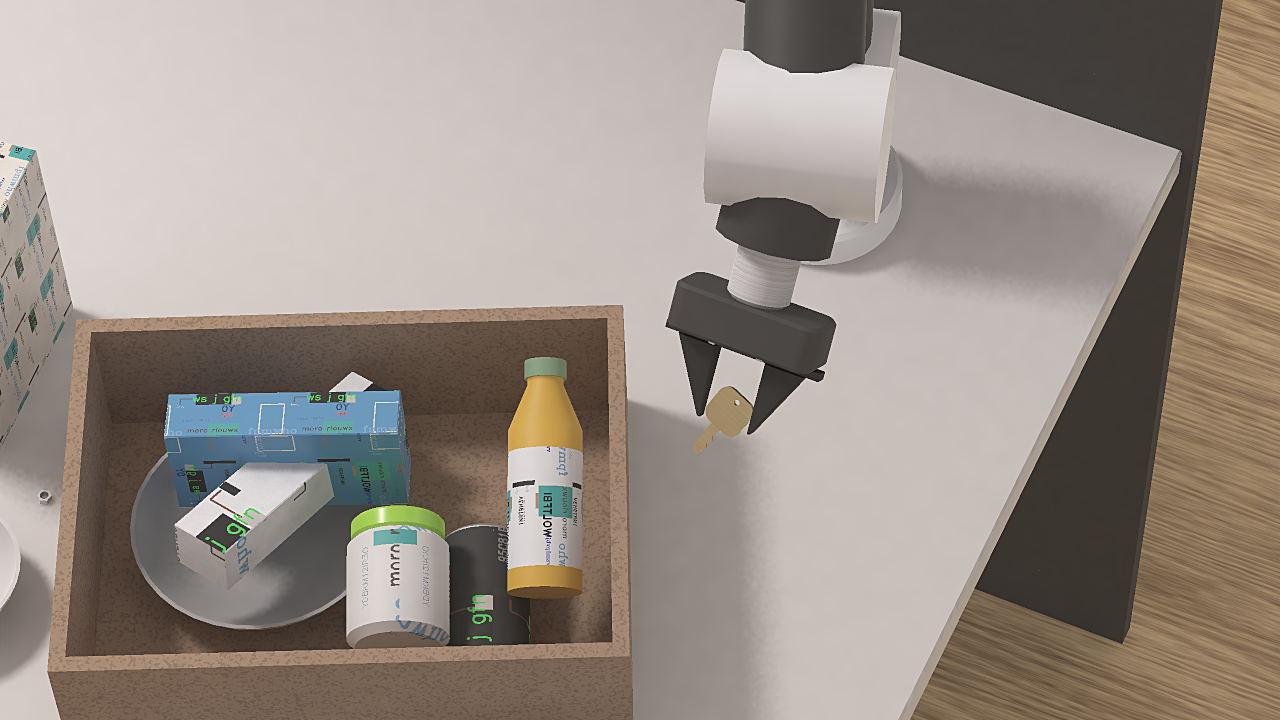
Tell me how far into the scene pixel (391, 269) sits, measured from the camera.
Estimated at 10.0 ft.
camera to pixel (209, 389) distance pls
I'd estimate 9.6 ft.
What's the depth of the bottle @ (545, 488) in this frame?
The bottle @ (545, 488) sits about 9.1 ft away.
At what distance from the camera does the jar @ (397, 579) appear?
It's roughly 9.0 ft from the lens.
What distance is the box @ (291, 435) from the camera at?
Approximately 9.2 ft.
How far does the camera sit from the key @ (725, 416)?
Maybe 8.3 ft.
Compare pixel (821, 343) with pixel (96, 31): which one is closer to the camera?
That's pixel (821, 343).
